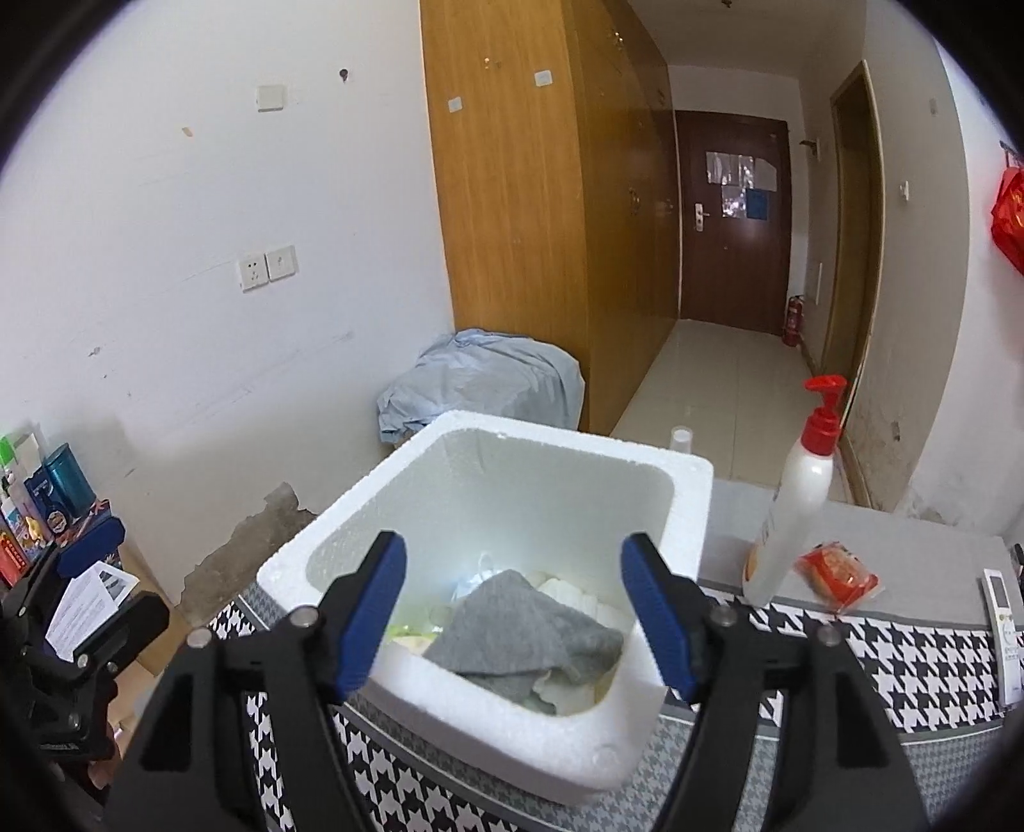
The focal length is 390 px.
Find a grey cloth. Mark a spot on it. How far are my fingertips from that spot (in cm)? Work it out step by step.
Where the fingertips would meet: at (515, 543), depth ≈ 12.9 cm
Grey cloth: at (478, 371), depth ≈ 131.0 cm
Forward = object depth - fingertip depth = 131.0 - 12.9 = 118.1 cm
Right of the fingertips ≈ -11.7 cm
Down from the fingertips ≈ -25.3 cm
Straight-line distance = √(forward² + right² + down²) = √(118.1² + (-11.7)² + (-25.3)²) = 121.3 cm
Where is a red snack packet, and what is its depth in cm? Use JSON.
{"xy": [830, 567], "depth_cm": 25.7}
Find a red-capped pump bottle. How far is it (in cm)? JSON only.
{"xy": [801, 495], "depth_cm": 21.1}
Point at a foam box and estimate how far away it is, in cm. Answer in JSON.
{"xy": [506, 492], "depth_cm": 26.4}
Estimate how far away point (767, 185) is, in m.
2.310
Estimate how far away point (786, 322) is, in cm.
275.0
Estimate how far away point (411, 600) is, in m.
0.243
